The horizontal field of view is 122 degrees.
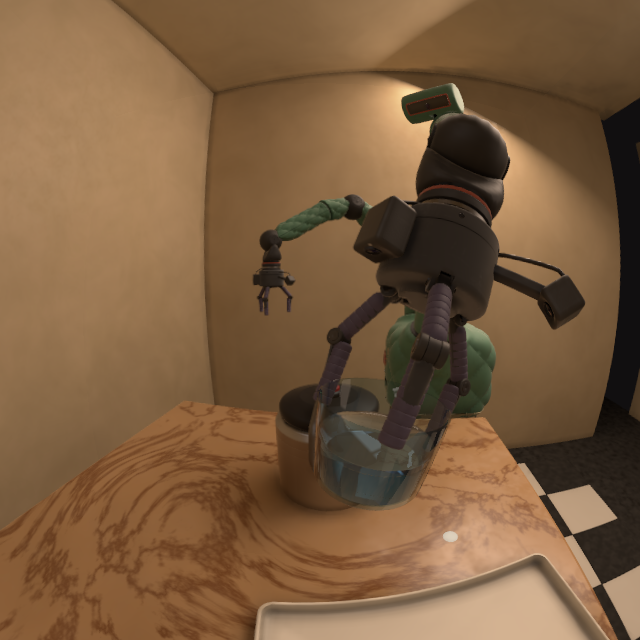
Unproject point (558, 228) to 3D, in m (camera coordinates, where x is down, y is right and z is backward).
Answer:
(-0.584, 1.522, -1.439)

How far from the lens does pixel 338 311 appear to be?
5.778 ft

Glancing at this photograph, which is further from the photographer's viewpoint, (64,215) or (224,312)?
(224,312)

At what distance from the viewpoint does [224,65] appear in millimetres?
1352

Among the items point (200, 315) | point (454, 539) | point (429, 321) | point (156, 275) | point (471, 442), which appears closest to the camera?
point (429, 321)

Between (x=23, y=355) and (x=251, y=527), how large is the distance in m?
0.927

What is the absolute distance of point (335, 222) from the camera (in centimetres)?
168.6

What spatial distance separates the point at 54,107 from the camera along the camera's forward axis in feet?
1.931

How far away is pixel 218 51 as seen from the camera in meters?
1.201

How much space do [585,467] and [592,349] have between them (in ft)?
2.672

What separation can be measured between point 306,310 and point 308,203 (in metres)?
0.641

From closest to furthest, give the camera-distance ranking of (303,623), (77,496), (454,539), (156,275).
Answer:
1. (303,623)
2. (454,539)
3. (77,496)
4. (156,275)

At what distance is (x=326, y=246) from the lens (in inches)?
67.55

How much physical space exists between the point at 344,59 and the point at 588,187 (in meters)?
1.829

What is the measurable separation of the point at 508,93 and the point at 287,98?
1.509 metres

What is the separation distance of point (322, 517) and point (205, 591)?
0.225 m

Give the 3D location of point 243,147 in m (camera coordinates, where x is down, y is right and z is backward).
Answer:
(-1.124, -0.499, -1.701)

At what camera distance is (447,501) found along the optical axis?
0.431 m

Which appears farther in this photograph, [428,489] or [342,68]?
[342,68]

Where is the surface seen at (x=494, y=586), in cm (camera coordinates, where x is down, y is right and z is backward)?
(34.3, 22.5, -23.1)

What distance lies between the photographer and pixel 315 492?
1.418ft

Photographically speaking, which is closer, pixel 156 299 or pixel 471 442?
pixel 471 442

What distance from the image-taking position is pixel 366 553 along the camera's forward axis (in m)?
0.338
